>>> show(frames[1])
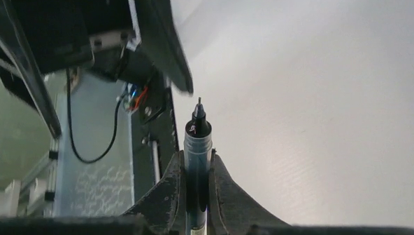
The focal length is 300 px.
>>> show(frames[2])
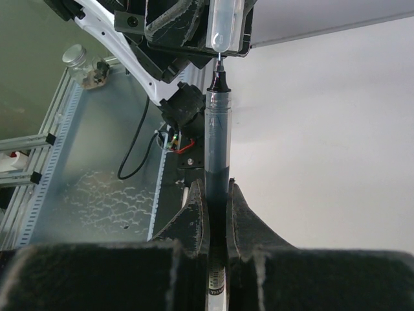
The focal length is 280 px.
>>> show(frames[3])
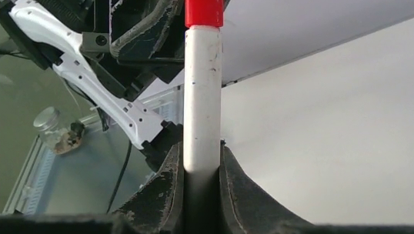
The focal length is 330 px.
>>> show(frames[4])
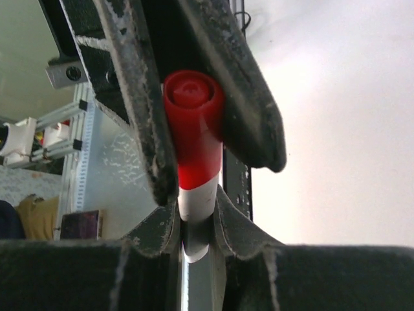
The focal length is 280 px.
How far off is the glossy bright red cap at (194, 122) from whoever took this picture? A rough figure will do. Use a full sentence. Measured from the camera, the glossy bright red cap at (194, 122) is 73 millimetres away.
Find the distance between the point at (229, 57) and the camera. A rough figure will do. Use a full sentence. The distance between the lens and the point at (229, 57) is 66 millimetres.
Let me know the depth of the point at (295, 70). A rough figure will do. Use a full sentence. By my estimate, the point at (295, 70) is 471 millimetres from the camera.
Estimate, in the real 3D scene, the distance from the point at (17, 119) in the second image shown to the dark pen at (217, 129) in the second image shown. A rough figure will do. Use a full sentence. The segment joining the point at (17, 119) in the second image shown and the dark pen at (217, 129) in the second image shown has a length of 1897 millimetres.
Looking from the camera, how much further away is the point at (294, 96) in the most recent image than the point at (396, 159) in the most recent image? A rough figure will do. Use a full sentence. The front-to-back separation from the point at (396, 159) in the most recent image back to the point at (294, 96) in the most recent image is 100 millimetres.
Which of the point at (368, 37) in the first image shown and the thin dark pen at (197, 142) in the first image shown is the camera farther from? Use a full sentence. Between the thin dark pen at (197, 142) in the first image shown and the point at (368, 37) in the first image shown, the one that lies farther from the camera is the point at (368, 37) in the first image shown.
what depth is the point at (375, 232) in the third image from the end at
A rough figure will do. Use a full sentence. The distance from the camera to the point at (375, 232) in the third image from the end comes out to 442 millimetres.
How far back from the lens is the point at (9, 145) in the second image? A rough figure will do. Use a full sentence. The depth of the point at (9, 145) in the second image is 876 millimetres.
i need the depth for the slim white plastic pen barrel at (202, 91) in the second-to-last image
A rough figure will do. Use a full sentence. The slim white plastic pen barrel at (202, 91) in the second-to-last image is at a depth of 107 millimetres.
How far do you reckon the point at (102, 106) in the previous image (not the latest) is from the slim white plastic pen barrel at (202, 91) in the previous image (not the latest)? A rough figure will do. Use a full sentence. The real-world distance between the point at (102, 106) in the previous image (not the latest) and the slim white plastic pen barrel at (202, 91) in the previous image (not the latest) is approximately 457 millimetres.
